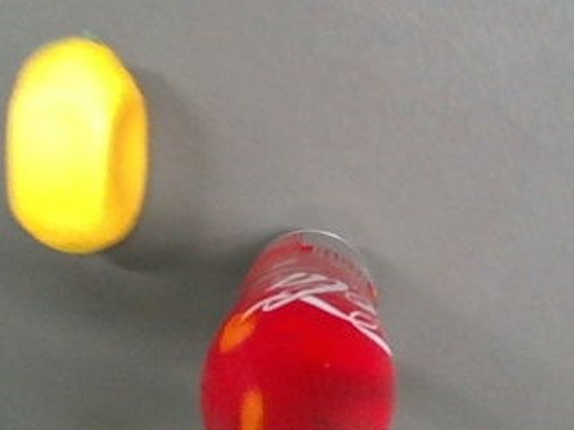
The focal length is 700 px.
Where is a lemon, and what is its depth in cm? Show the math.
Location: (78, 143)
Edge pixels: (77, 38), (77, 252)
Span in the image = 252 - 38 = 214 px
Real span ~ 7.8 cm
Distance from the camera = focal length * real span / span in the image = 700 * 7.8 / 214 = 25.5 cm
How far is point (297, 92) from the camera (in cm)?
28.6
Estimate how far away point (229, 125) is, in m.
0.288
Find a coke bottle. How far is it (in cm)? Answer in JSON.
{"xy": [294, 421], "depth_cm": 13.1}
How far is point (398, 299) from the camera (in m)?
0.306
